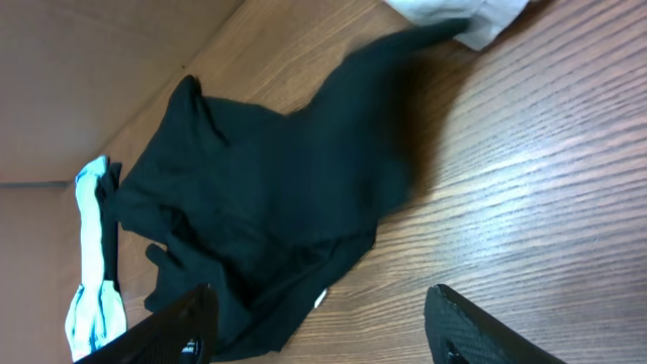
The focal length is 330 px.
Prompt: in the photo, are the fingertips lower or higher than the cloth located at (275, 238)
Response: Lower.

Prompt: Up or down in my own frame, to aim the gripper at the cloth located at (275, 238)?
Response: Down.

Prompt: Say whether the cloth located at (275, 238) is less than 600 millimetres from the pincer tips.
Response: Yes.

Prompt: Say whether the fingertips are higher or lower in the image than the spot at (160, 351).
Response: Higher.

